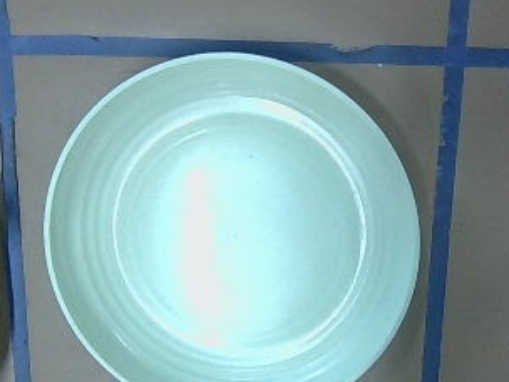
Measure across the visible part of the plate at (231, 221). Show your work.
Actual size ≈ 19.7 cm
Edge pixels: (44, 237), (419, 237)
Size in the image = 419 − 44 = 375 px
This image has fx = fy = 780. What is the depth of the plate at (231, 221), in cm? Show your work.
Depth = focal length × actual size / size in the image = 780 × 19.7 / 375 = 41.0 cm
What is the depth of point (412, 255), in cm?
40.7
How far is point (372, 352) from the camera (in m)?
0.421
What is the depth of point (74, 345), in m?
0.456
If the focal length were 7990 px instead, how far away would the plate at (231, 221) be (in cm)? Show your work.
Depth = focal length × actual size / size in the image = 7990 × 19.7 / 375 = 419.7 cm
